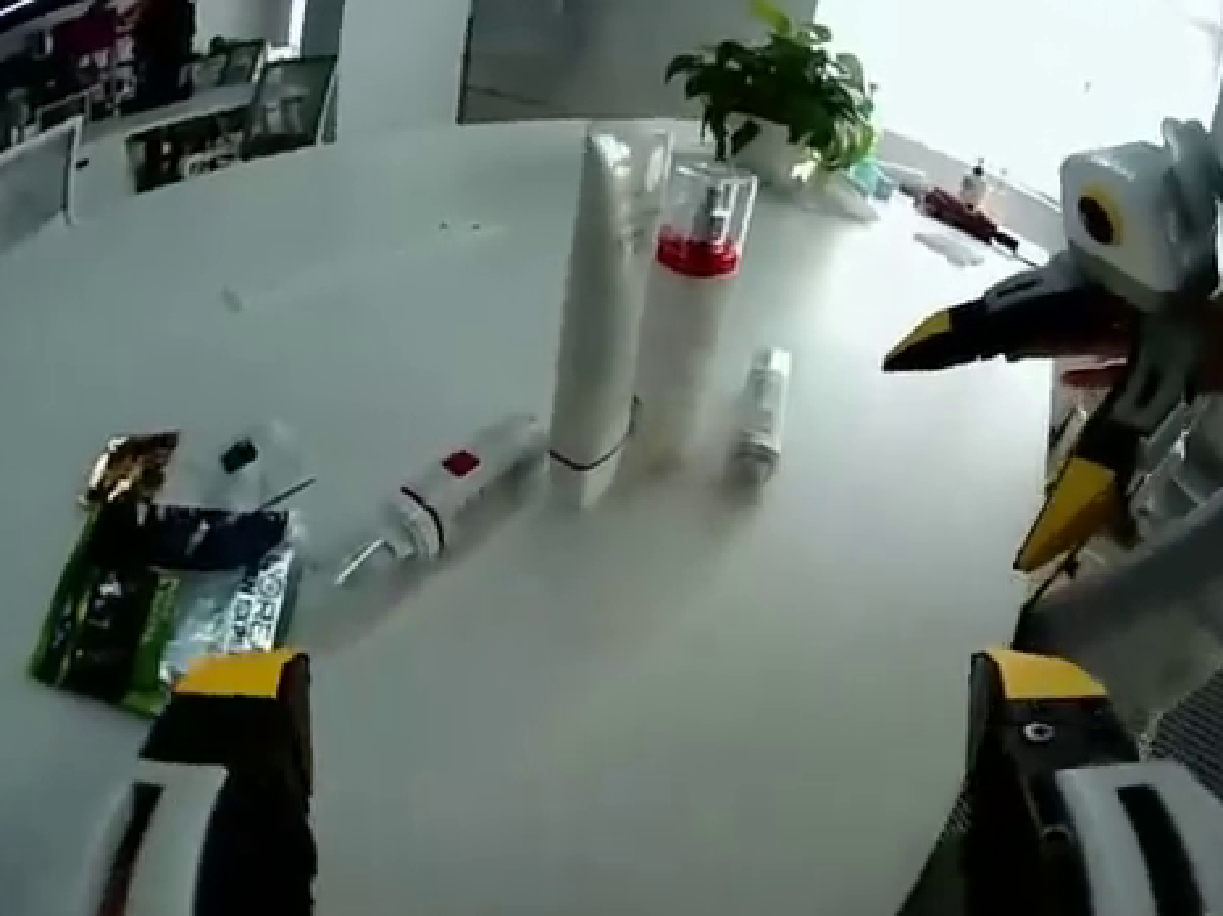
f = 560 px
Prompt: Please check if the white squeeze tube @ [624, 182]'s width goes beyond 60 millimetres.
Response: No

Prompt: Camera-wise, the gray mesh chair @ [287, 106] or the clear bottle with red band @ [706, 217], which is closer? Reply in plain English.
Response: The clear bottle with red band is the nearer one.

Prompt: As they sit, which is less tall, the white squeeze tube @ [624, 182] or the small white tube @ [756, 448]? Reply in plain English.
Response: The small white tube is less tall.

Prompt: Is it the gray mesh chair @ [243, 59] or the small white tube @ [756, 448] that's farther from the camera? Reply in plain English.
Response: Looks like the gray mesh chair.

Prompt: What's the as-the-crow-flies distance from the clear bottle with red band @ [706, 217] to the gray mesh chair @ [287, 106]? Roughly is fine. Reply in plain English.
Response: It comes to 2156 millimetres.

